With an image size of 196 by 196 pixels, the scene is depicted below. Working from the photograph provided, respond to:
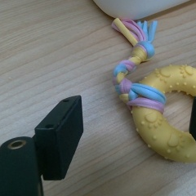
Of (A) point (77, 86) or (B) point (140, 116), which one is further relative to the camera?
(A) point (77, 86)

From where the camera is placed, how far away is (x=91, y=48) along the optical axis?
153 mm

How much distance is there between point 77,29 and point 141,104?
96 millimetres

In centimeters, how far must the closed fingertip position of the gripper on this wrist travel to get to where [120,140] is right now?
2.7

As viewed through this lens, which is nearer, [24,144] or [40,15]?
[24,144]

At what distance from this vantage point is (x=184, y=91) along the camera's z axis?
12.8 cm

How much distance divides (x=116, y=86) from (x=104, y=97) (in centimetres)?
2.0

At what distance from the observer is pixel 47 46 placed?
156mm

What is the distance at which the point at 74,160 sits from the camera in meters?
0.12

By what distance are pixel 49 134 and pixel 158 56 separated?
117 mm

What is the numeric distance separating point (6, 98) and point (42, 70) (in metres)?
0.03

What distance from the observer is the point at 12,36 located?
0.16 m

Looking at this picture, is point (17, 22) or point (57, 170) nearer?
point (57, 170)

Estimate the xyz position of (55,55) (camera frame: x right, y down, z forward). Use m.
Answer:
(-0.035, -0.035, 0.151)

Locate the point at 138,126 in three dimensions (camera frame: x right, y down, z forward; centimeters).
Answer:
(2.6, 1.8, 11.2)

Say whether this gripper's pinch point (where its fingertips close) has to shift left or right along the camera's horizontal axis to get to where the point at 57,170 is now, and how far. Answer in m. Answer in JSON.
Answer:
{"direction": "left", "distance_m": 0.040}

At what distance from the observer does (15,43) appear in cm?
15.8

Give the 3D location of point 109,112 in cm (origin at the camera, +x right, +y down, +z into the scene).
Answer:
(0.9, 1.0, 13.0)

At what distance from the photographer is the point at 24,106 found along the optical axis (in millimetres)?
135

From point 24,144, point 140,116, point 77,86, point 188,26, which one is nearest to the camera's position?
point 24,144

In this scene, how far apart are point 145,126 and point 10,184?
7.9 centimetres

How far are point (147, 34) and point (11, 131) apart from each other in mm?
131

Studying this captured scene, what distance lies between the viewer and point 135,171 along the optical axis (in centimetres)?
11.3

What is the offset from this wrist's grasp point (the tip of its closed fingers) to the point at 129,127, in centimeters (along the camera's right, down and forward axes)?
(-0.2, 1.5, 1.4)

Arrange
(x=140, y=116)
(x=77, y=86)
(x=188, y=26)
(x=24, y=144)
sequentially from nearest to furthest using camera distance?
(x=24, y=144) < (x=140, y=116) < (x=77, y=86) < (x=188, y=26)

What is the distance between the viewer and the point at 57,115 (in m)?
0.08

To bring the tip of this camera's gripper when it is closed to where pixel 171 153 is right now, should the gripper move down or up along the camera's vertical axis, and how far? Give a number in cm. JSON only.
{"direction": "down", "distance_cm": 2.8}
